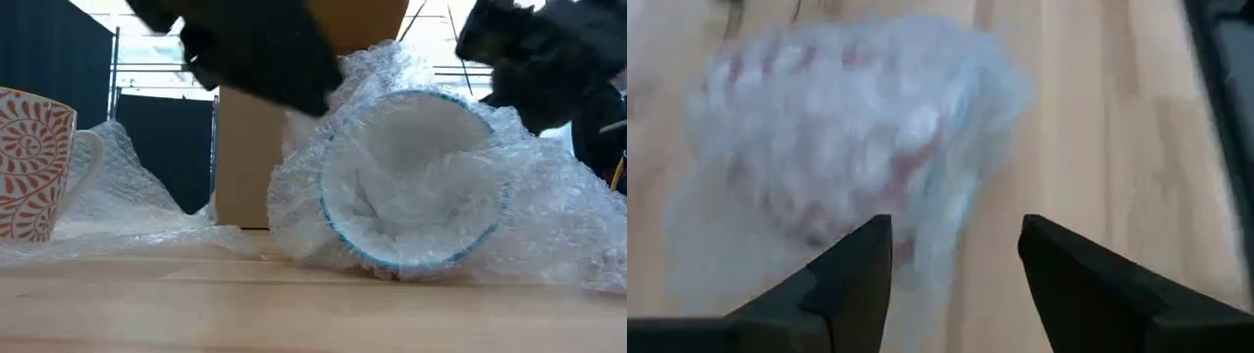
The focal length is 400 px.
Work out how far the point at (1225, 109) is from the point at (1162, 60). Answer: A string stretched from the point at (1225, 109) to the point at (1162, 60) would measure 49 mm.
Estimate the real-world distance between the point at (1110, 298) and the point at (1093, 39). Answer: A straight line from the point at (1110, 298) to the point at (1093, 39) would be 250 mm long.
From the camera, how far is the point at (1093, 39)? Answer: The estimated depth of the point at (1093, 39) from the camera is 276 mm.
What's the range from the camera to the point at (1149, 231)? Answer: The distance between the camera and the point at (1149, 231) comes out to 210 mm.
The point at (761, 270) or the point at (896, 10), which one's closer? Answer: The nearer to the camera, of the point at (896, 10) and the point at (761, 270), is the point at (761, 270).
